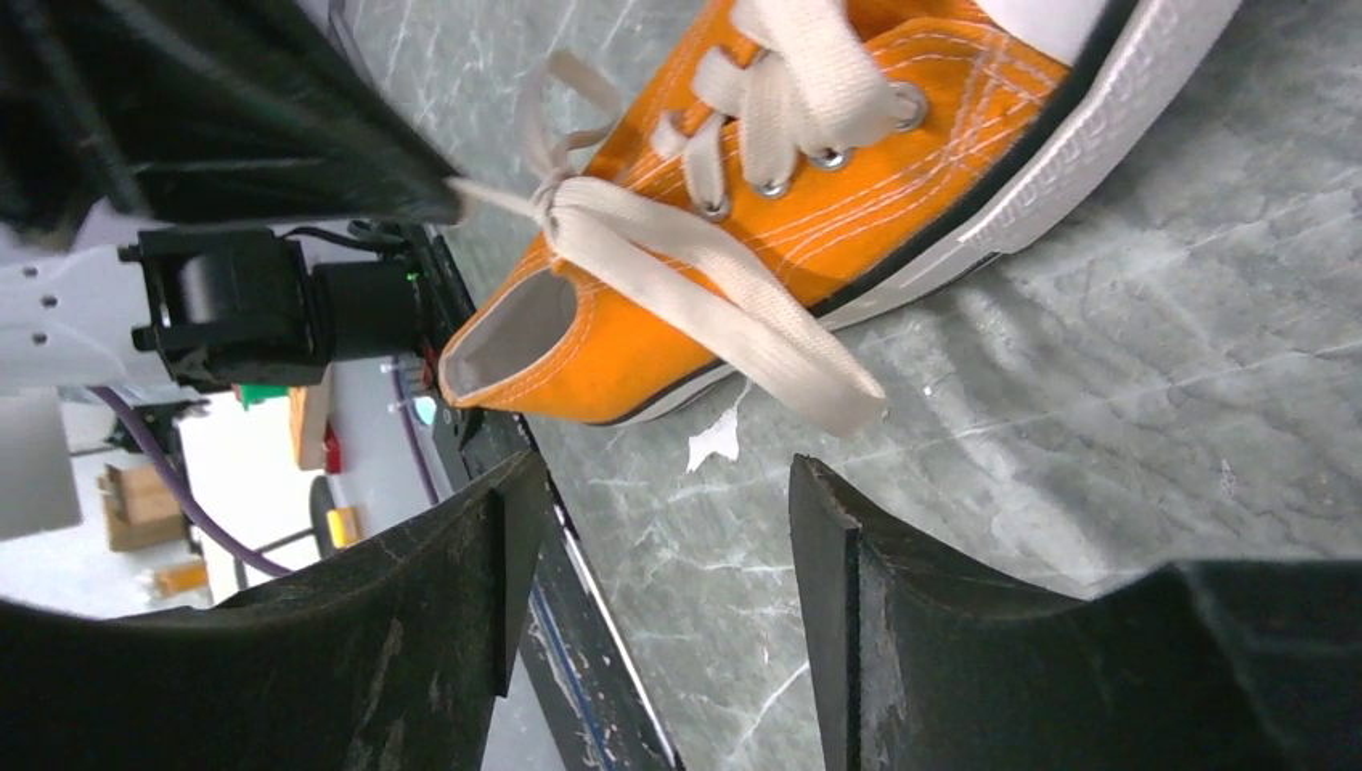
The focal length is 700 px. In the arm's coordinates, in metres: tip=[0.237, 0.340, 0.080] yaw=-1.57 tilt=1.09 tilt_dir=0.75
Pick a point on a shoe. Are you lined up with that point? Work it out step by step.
Shoe: at (839, 129)
Spot straight below the gripper: (872, 425)
Offset right in the image ≈ 0.036 m (measured parallel to the ground, though from here the point appears left of the landing spot)
Offset up in the image ≈ 0.065 m
Image right, in the arm's axes = (cos(yaw), sin(yaw)) = (cos(-1.57), sin(-1.57)) = (0.001, -1.000)
Image up, in the arm's axes = (-sin(yaw), cos(yaw)) = (1.000, 0.001)
Move = offset right × image right + offset up × image up = 0.036 × (0.001, -1.000) + 0.065 × (1.000, 0.001) = (0.065, -0.036) m
New position = tip + move = (0.237, 0.340) + (0.065, -0.036) = (0.302, 0.304) m
Distance to move = √(0.065² + (-0.036)²) = 0.074 m
Lined up (within 0.02 m)? 0.074 ≥ 0.02, so no
